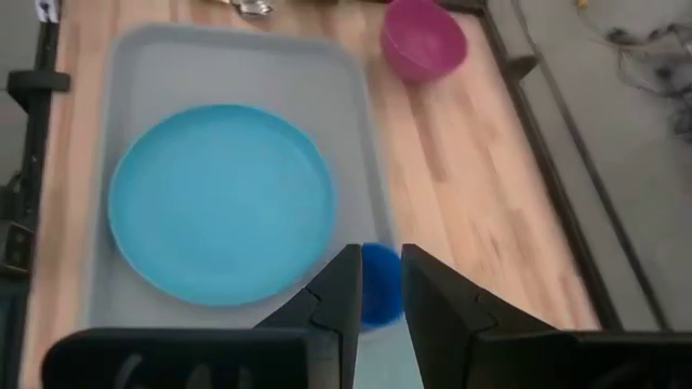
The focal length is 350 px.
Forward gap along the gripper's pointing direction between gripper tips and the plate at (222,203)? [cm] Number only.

30.4

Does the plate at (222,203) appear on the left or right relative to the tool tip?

left

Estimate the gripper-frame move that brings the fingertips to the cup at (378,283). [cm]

right 2.6 / down 17.7 / forward 24.4

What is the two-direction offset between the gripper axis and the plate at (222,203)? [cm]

left 16.4 / down 10.3

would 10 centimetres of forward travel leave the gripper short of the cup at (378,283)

yes

